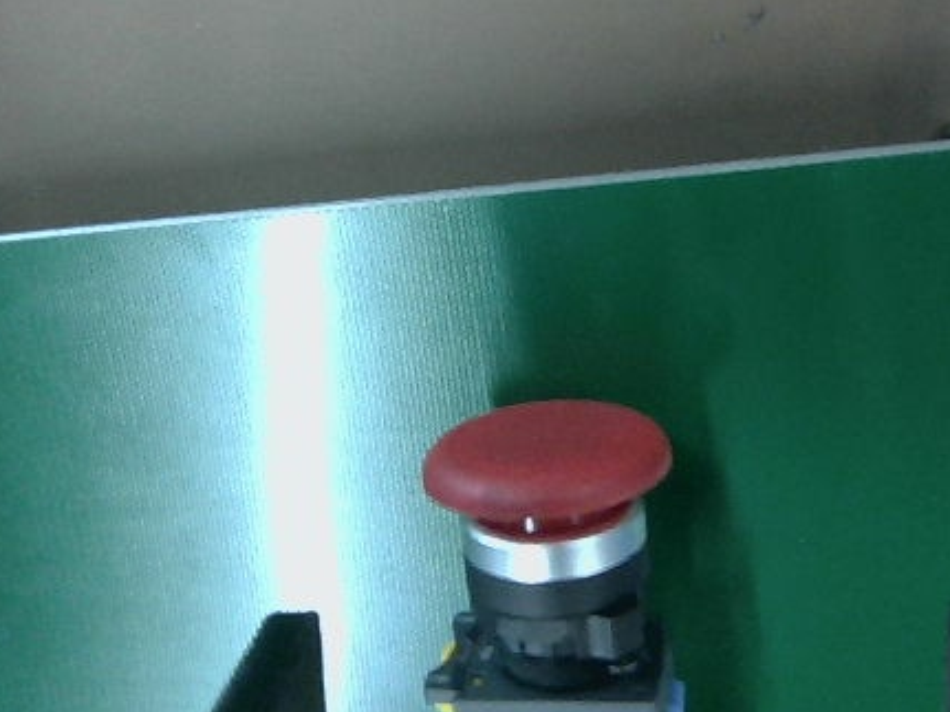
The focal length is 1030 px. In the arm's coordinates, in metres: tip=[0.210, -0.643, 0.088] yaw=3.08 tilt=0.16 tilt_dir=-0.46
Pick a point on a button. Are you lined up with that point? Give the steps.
Button: at (552, 547)
Spot straight below the gripper: (629, 625)
Offset right in the picture ≈ -0.012 m
Offset up in the picture ≈ 0.013 m
Picture right, in the arm's axes = (cos(yaw), sin(yaw)) = (cos(3.08), sin(3.08)) = (-0.998, 0.062)
Picture up, in the arm's axes = (-sin(yaw), cos(yaw)) = (-0.062, -0.998)
Move = offset right * picture right + offset up * picture up = -0.012 * (-0.998, 0.062) + 0.013 * (-0.062, -0.998) = (0.011, -0.014) m
Target = tip + move = (0.210, -0.643) + (0.011, -0.014) = (0.221, -0.657) m
Length of the move = sqrt(0.011^2 + (-0.014)^2) = 0.018 m
Lined up (within 0.02 m)? 0.018 < 0.02, so yes
